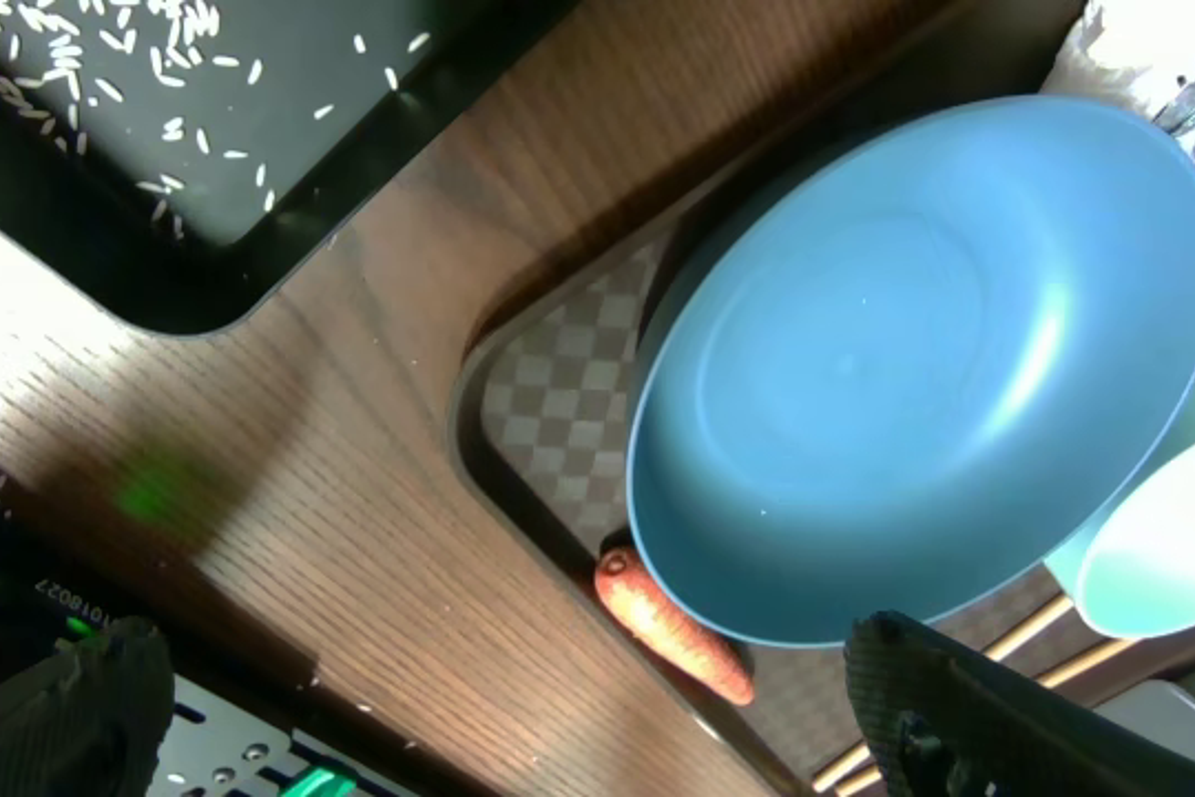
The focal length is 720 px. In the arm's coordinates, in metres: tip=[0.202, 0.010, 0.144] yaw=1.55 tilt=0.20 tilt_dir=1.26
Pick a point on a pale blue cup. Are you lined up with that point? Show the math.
Pale blue cup: at (1129, 563)
Where the gripper would land: (408, 272)
Offset right in the image ~ 0.293 m
Offset up in the image ~ -0.128 m
Image right, in the arm's axes = (cos(yaw), sin(yaw)) = (cos(1.55), sin(1.55)) = (0.021, 1.000)
Image up, in the arm's axes = (-sin(yaw), cos(yaw)) = (-1.000, 0.021)
Move = offset right * image right + offset up * image up = 0.293 * (0.021, 1.000) + (-0.128) * (-1.000, 0.021) = (0.134, 0.290) m
Target = tip + move = (0.202, 0.010) + (0.134, 0.290) = (0.336, 0.300) m
Distance to move = sqrt(0.134**2 + 0.290**2) = 0.319 m
Lined up (within 0.02 m)? 0.319 >= 0.02, so no
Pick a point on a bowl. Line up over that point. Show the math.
Bowl: at (923, 357)
Where the gripper would land: (408, 272)
Offset right in the image ~ 0.192 m
Offset up in the image ~ -0.041 m
Image right, in the arm's axes = (cos(yaw), sin(yaw)) = (cos(1.55), sin(1.55)) = (0.021, 1.000)
Image up, in the arm's axes = (-sin(yaw), cos(yaw)) = (-1.000, 0.021)
Move = offset right * image right + offset up * image up = 0.192 * (0.021, 1.000) + (-0.041) * (-1.000, 0.021) = (0.045, 0.191) m
Target = tip + move = (0.202, 0.010) + (0.045, 0.191) = (0.247, 0.201) m
Distance to move = sqrt(0.045**2 + 0.191**2) = 0.196 m
Lined up to begin with (within 0.02 m)? 0.196 >= 0.02, so no
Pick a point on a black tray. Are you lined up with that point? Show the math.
Black tray: at (180, 288)
Where the gripper would land: (408, 272)
Offset right in the image ~ -0.064 m
Offset up in the image ~ 0.006 m (as if seen from straight overhead; perspective puts the point's pixel below the landing spot)
Image right, in the arm's axes = (cos(yaw), sin(yaw)) = (cos(1.55), sin(1.55)) = (0.021, 1.000)
Image up, in the arm's axes = (-sin(yaw), cos(yaw)) = (-1.000, 0.021)
Move = offset right * image right + offset up * image up = -0.064 * (0.021, 1.000) + 0.006 * (-1.000, 0.021) = (-0.007, -0.064) m
Target = tip + move = (0.202, 0.010) + (-0.007, -0.064) = (0.195, -0.054) m
Distance to move = sqrt((-0.007)**2 + (-0.064)**2) = 0.064 m
Lined up (within 0.02 m)? 0.064 >= 0.02, so no
